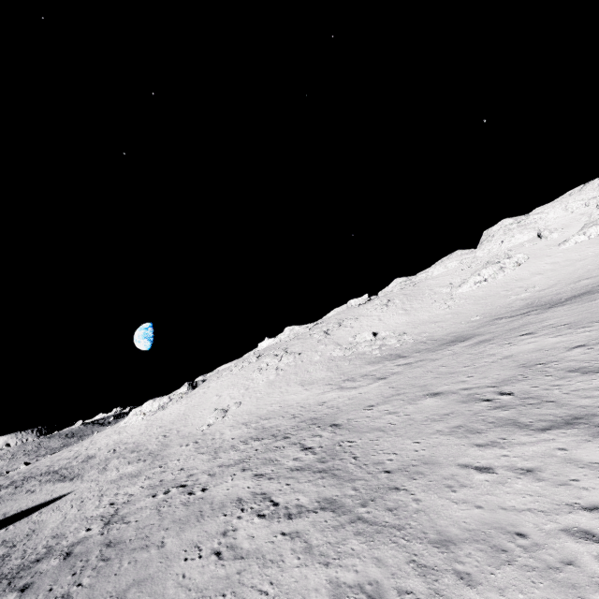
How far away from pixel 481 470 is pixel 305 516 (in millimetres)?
6782

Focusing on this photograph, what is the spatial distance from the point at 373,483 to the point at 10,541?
2692 cm

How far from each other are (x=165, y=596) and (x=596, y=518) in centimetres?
1290

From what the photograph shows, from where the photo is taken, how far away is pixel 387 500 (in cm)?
1097

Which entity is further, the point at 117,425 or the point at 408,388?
the point at 117,425

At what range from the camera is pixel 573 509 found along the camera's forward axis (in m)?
8.15

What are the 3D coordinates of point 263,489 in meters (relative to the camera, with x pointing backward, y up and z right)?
(-14.71, -9.36, -1.77)

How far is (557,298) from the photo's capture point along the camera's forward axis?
1222 inches

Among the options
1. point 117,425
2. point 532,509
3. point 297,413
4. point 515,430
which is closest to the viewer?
point 532,509

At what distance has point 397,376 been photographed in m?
25.4

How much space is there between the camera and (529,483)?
31.2 ft

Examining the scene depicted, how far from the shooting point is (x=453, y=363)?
22.8 metres

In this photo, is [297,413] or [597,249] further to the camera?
[597,249]

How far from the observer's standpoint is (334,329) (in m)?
49.6

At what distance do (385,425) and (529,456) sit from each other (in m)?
7.28

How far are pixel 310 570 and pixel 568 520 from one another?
23.8 feet

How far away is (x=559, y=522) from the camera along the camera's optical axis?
312 inches

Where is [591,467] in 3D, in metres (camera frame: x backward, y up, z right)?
(-9.23, -5.18, 9.02)

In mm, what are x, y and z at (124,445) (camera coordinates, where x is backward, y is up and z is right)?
(-38625, -18890, -22632)

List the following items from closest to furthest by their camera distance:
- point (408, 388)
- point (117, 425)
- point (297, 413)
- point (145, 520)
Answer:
point (145, 520) < point (408, 388) < point (297, 413) < point (117, 425)

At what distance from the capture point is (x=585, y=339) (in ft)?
58.0

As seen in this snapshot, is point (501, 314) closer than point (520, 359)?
No

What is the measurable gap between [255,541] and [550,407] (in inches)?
525
